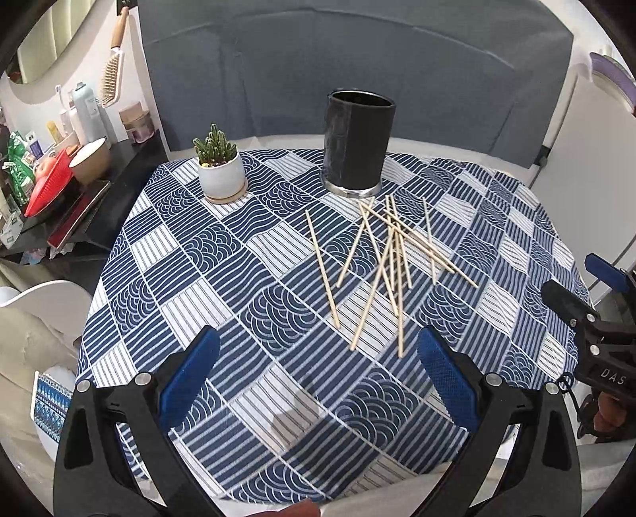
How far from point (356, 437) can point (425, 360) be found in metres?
0.164

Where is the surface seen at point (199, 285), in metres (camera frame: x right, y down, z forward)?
(-0.154, 0.034, 0.294)

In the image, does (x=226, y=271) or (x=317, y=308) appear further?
(x=226, y=271)

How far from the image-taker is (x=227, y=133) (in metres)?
0.512

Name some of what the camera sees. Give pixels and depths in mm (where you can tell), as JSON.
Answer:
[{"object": "tall black cylindrical holder", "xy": [357, 145], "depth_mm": 339}, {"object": "white chair", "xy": [35, 298]}, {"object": "blue patterned tablecloth", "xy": [222, 278], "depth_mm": 302}, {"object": "dark side shelf", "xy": [125, 177], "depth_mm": 364}, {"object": "white pot", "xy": [220, 171], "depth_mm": 337}]

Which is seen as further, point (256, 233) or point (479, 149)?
point (479, 149)

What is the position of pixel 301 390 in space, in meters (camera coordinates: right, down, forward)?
(-0.016, 0.135, 0.226)

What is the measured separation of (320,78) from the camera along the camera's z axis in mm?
424

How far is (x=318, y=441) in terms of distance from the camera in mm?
194

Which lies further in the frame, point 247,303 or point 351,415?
point 247,303

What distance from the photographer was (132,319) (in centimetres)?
25.5

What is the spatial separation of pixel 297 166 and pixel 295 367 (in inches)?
14.54

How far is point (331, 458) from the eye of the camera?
18.2 centimetres

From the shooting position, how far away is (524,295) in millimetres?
302

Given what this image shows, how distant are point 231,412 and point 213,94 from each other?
0.589 metres

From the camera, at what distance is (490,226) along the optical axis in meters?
0.393

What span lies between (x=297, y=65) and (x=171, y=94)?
0.974 ft

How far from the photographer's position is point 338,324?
27.2 cm
